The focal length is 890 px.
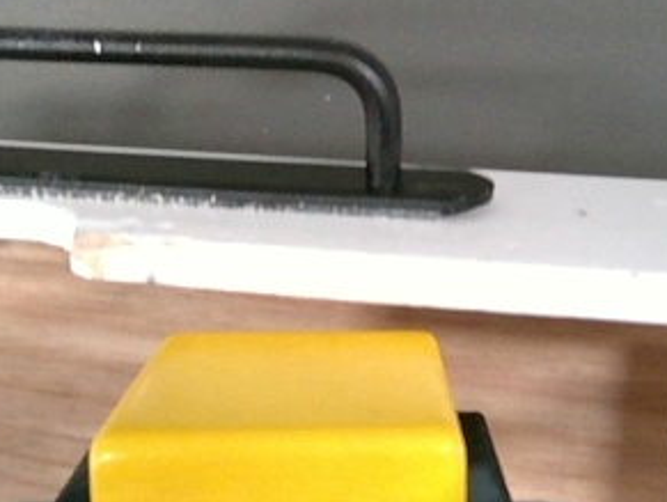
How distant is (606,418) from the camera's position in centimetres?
23.6

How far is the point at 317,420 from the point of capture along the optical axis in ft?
0.38

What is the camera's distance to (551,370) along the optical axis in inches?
9.21

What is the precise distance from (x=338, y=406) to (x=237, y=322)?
11.5 centimetres

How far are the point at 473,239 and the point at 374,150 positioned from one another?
3.1 cm

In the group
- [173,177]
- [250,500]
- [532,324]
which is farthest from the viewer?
[532,324]

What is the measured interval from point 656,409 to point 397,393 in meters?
0.13

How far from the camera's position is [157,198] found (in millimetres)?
192

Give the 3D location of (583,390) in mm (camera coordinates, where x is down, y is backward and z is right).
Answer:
(36, -234, 65)

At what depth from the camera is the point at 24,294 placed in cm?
24.0

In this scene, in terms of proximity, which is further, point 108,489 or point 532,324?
point 532,324

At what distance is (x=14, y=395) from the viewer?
25.2 centimetres

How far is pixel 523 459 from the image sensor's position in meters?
0.24

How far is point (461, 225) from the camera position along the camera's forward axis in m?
0.18

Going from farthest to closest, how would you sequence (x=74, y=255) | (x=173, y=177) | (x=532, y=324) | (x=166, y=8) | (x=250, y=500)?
(x=166, y=8) > (x=532, y=324) > (x=173, y=177) > (x=74, y=255) > (x=250, y=500)

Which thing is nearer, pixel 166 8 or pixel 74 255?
pixel 74 255

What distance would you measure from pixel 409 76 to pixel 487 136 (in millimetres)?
38

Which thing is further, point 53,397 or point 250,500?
point 53,397

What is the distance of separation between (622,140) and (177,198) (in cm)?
20.1

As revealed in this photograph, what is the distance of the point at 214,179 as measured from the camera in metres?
0.20

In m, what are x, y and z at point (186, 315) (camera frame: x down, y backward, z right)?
(0.016, -0.236, -0.038)

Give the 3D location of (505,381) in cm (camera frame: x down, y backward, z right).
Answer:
(3.4, -23.7, 4.5)

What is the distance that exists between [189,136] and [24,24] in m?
0.08
